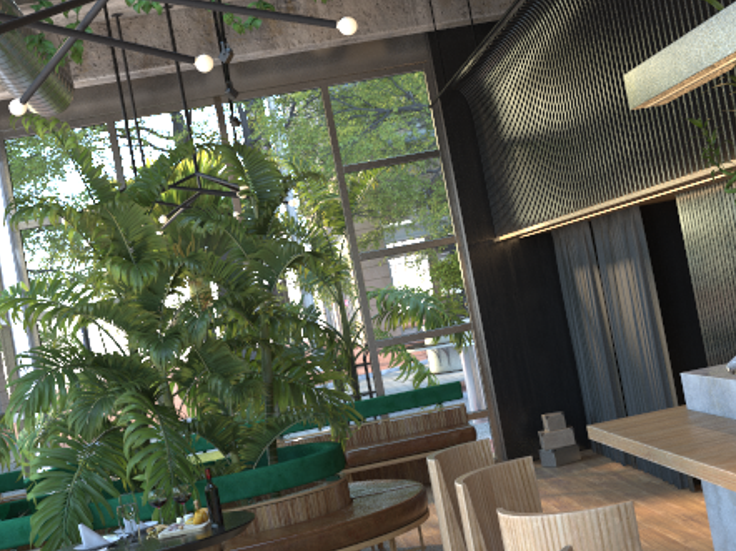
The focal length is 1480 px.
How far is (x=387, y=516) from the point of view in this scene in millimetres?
9015

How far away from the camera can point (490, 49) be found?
11.4 metres

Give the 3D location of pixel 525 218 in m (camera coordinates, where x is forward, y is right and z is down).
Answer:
(11.93, 1.28, -0.46)

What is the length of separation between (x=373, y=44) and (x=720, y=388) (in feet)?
27.9

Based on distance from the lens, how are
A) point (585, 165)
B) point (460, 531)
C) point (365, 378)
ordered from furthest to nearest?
1. point (365, 378)
2. point (585, 165)
3. point (460, 531)

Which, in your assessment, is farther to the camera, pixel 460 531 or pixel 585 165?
pixel 585 165

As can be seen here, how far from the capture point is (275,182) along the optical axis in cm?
999

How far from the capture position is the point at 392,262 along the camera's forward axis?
1361 cm

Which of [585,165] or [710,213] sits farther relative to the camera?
[585,165]

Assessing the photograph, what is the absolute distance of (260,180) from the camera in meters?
9.98

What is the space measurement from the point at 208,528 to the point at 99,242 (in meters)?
2.87

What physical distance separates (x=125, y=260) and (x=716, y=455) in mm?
5479

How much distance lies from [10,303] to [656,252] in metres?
4.49

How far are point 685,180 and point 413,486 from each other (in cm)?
328

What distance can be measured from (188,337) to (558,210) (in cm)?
296

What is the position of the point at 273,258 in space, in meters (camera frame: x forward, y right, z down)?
(9.74, -0.61, -0.11)

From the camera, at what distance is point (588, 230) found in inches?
464

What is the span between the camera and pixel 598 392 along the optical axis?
12541 millimetres

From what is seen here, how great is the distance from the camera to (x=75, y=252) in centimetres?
1341

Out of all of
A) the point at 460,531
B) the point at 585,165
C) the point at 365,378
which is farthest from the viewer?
the point at 365,378

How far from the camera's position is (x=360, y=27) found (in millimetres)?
12759

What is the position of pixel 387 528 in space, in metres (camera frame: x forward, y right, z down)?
(9.00, 0.12, 1.53)

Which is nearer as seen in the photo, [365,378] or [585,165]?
[585,165]
